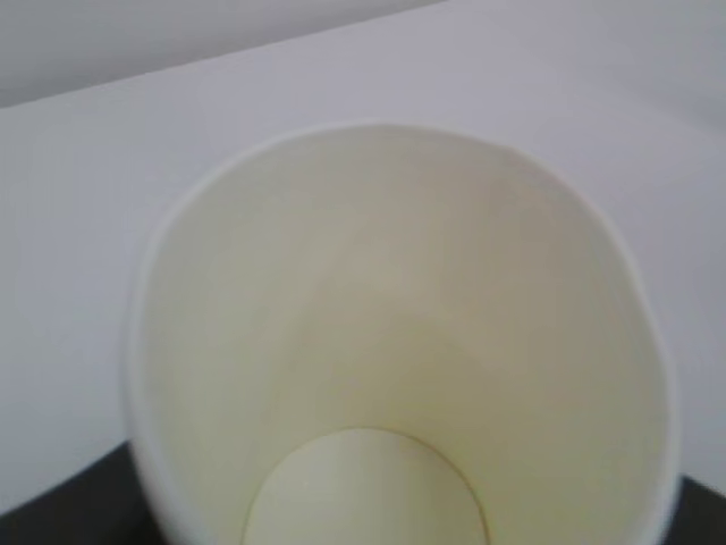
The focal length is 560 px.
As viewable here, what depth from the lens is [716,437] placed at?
0.16 meters

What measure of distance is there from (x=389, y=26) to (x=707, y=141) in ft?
0.76

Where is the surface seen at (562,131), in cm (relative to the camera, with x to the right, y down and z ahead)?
(10.6, -6.6, 30.0)

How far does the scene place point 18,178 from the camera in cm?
24.9

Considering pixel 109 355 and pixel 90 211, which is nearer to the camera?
pixel 109 355

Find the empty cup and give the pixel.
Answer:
(397, 329)

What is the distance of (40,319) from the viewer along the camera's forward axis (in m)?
0.19

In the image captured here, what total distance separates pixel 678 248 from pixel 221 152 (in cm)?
20.5

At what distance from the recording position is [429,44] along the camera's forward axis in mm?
394

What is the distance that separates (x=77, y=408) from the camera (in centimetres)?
16.1

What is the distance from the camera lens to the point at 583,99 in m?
0.33

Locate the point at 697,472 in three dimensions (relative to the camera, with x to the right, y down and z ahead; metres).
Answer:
(0.089, 0.058, 0.150)

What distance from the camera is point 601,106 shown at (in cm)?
32.4

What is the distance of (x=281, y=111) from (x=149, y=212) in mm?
106

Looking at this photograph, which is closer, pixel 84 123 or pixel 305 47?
pixel 84 123

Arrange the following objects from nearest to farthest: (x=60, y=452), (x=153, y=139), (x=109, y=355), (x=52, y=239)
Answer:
(x=60, y=452), (x=109, y=355), (x=52, y=239), (x=153, y=139)

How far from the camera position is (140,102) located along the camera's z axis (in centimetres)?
31.0

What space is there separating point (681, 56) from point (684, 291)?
0.26 metres
